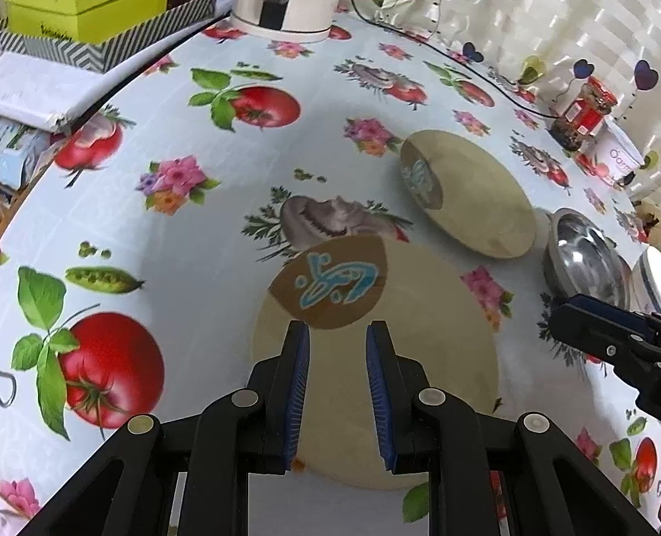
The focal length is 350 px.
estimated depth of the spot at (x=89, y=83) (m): 0.25
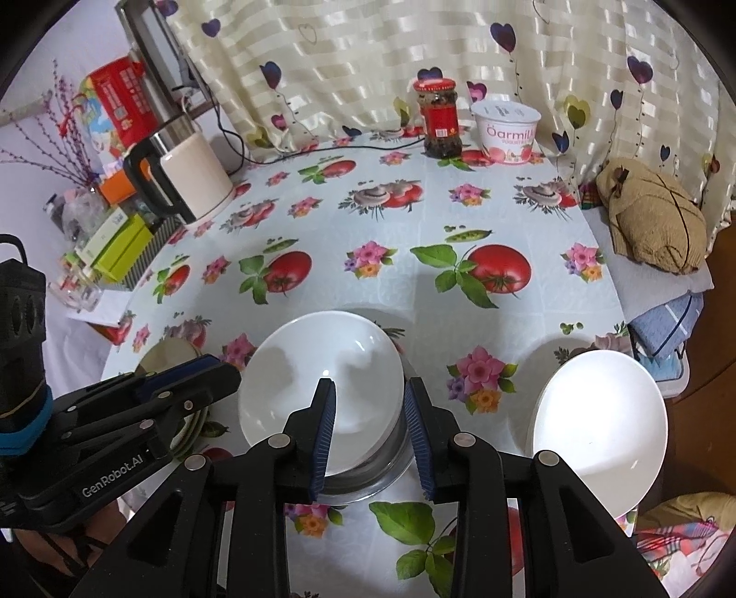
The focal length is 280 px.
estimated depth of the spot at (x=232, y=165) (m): 0.62
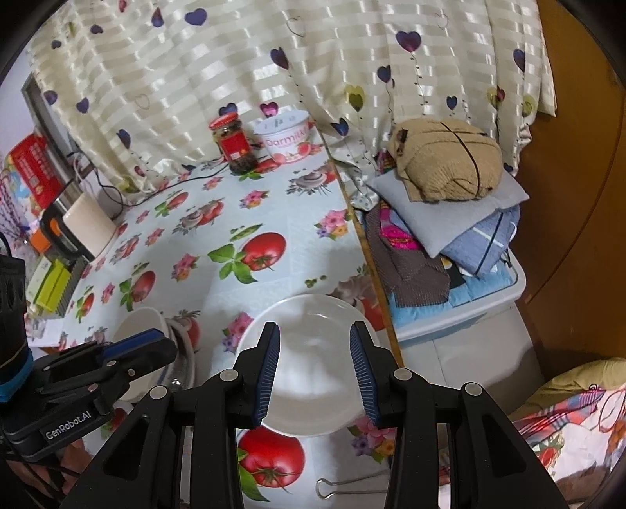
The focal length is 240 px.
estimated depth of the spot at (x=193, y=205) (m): 0.47
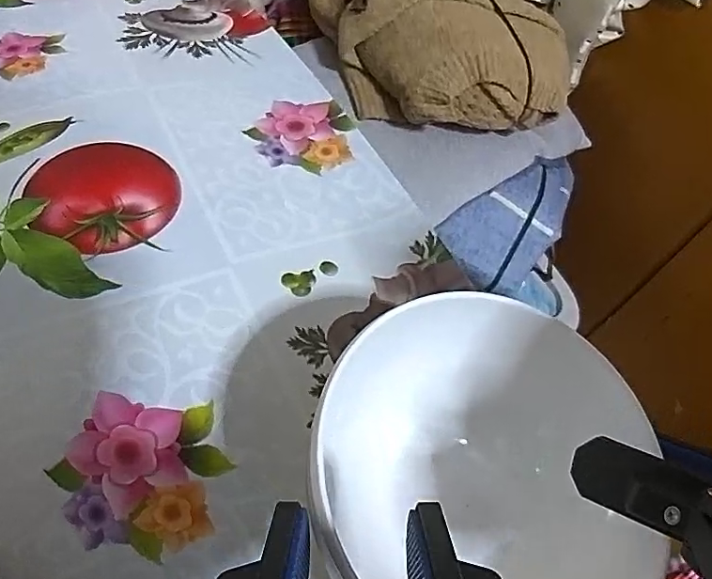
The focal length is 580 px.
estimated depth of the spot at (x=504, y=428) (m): 0.18
